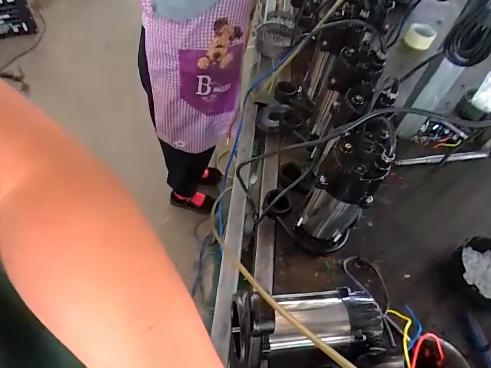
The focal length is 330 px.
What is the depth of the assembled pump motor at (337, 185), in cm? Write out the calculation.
Edges: (391, 122), (297, 243)
Actual size ≈ 25.9 cm
Apparent size = √((391 − 297)² + (243 − 122)²) = 153 px
Depth = focal length × actual size ÷ apparent size = 330 × 25.9 ÷ 153 = 55.9 cm
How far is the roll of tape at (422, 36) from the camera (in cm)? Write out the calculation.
Edges: (426, 24), (413, 49)
Actual size ≈ 10.0 cm
Apparent size = √((426 − 413)² + (49 − 24)²) = 28 px
Depth = focal length × actual size ÷ apparent size = 330 × 10.0 ÷ 28 = 117.9 cm
